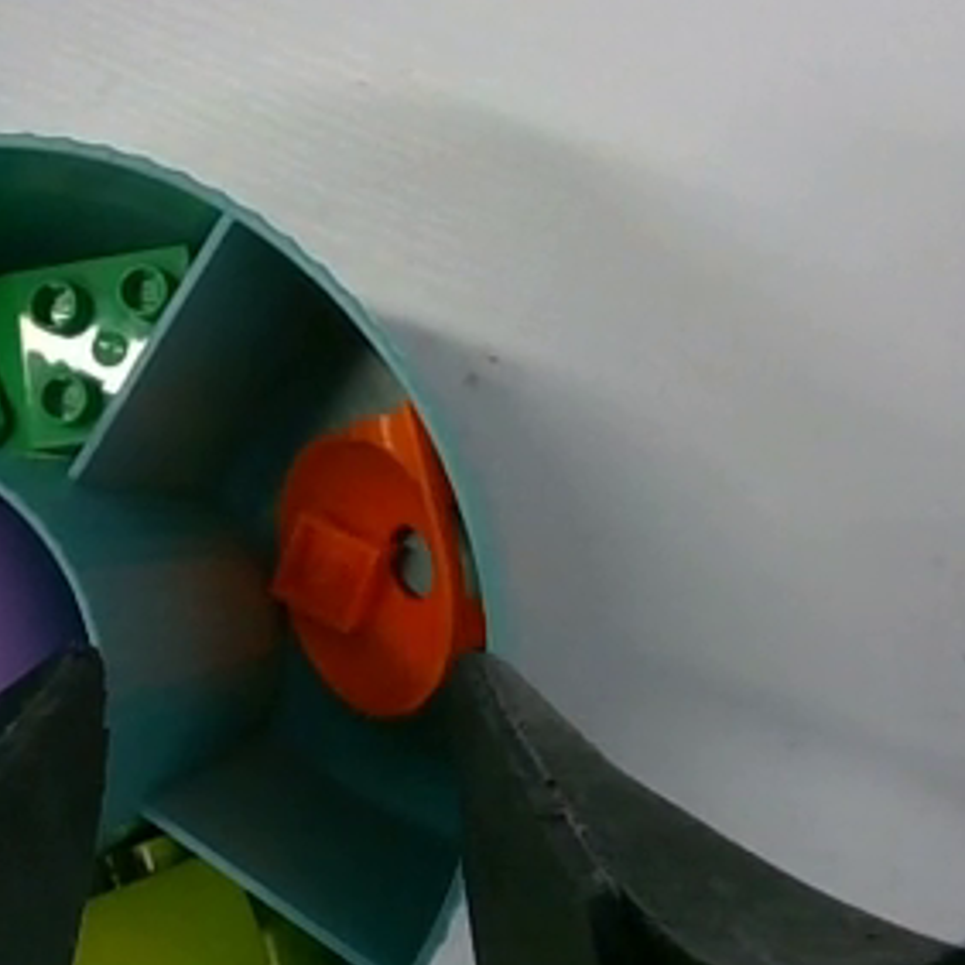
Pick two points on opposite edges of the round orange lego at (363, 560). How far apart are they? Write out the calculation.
Physical span ≈ 4.8 cm
Edges: (328, 436), (407, 712)
Apparent span = √((407 - 328)² + (712 - 436)²) = 287 px
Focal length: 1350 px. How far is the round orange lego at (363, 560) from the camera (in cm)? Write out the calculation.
Distance = focal length × physical span / apparent span = 1350 × 4.8 / 287 = 22.6 cm
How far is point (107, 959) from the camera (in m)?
0.187
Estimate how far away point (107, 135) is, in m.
0.279
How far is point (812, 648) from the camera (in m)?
0.251
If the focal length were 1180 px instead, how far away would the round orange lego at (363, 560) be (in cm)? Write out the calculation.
Distance = focal length × physical span / apparent span = 1180 × 4.8 / 287 = 19.7 cm
